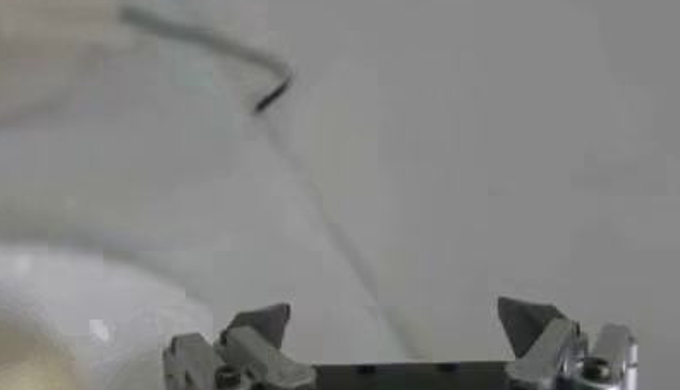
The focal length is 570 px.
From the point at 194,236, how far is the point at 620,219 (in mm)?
360

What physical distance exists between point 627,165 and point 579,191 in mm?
45

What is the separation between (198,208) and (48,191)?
121 millimetres

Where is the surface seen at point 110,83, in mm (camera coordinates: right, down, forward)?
(-207, -101, 527)

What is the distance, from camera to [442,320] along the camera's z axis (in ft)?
1.857

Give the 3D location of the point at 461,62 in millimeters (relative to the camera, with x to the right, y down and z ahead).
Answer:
(113, -122, 518)

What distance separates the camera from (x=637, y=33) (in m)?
0.433

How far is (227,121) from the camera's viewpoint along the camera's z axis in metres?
0.609

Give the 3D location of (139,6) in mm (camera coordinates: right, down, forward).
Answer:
(-217, -206, 632)

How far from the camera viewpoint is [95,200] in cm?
43.4

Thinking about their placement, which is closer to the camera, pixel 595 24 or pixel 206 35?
pixel 595 24

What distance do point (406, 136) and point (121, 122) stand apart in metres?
0.260

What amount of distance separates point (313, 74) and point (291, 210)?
145mm

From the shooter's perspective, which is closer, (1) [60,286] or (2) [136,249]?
(1) [60,286]

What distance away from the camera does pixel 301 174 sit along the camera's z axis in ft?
2.033

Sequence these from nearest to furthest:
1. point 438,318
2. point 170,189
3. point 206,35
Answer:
1. point 170,189
2. point 438,318
3. point 206,35

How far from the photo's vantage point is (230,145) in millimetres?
589

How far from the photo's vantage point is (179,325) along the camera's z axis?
38.4 centimetres

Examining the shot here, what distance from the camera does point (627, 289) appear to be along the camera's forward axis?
0.475 m

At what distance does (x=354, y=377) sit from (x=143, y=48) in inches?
19.99

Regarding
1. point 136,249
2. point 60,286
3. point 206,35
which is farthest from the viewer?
point 206,35

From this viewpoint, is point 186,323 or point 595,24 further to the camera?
point 595,24

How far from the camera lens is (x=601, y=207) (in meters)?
0.474
